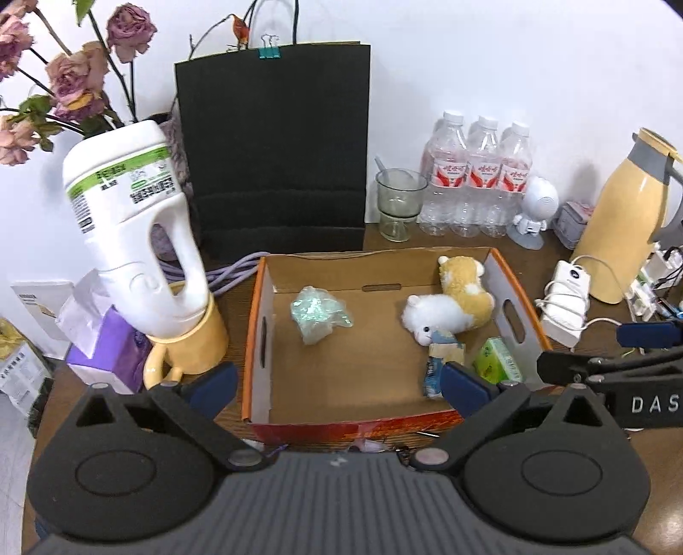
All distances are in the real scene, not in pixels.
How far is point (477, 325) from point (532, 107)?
0.397m

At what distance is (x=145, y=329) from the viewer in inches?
11.20

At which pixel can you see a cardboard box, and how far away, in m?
[256, 342], 0.325 m

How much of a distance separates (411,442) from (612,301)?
1.522ft

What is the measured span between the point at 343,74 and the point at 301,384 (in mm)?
368

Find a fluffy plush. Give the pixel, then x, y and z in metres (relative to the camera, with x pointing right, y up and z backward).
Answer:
[448,305], at (0.134, -0.024, -0.378)

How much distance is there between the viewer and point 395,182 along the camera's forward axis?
1.693ft

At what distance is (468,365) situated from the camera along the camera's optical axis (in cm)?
36.9

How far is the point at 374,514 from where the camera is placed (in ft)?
0.143

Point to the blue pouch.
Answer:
(436, 367)

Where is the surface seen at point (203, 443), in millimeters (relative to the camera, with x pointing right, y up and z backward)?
(-31, -36, -62)

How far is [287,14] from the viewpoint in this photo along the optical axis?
1.034 ft

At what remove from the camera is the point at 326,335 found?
38.8 centimetres

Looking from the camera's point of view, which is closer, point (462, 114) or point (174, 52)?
point (174, 52)

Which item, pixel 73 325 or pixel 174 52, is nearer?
pixel 73 325

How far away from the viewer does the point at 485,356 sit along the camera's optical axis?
34.3cm

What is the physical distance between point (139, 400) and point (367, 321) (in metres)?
0.356

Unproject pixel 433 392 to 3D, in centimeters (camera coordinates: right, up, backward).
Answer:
(10.4, -11.7, -33.0)

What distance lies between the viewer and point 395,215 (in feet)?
1.670

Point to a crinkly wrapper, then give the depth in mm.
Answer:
[318,312], 366 mm
